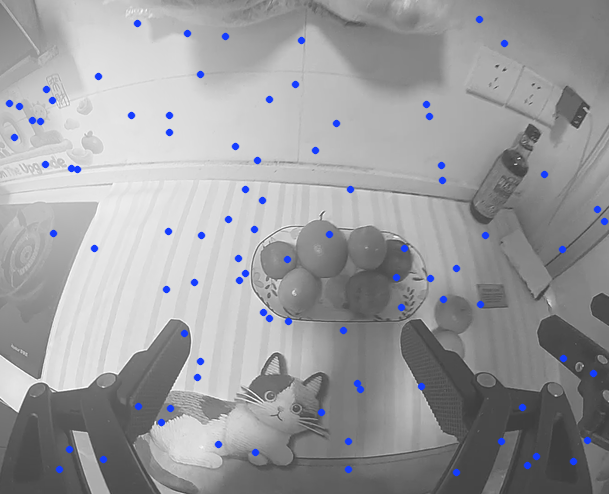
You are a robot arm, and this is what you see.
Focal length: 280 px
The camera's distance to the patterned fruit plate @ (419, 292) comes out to 41 centimetres.
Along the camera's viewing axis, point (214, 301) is 41 centimetres out.
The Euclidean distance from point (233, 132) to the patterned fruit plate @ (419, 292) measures 41 centimetres.
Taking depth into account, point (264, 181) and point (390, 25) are 38 centimetres apart.
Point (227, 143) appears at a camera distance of 47 centimetres.
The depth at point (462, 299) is 38 centimetres.
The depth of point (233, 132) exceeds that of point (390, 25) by 24 centimetres.
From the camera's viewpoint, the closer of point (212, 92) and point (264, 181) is point (212, 92).
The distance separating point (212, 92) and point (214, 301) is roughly 33 centimetres.
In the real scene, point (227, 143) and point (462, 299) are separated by 48 centimetres, point to point.
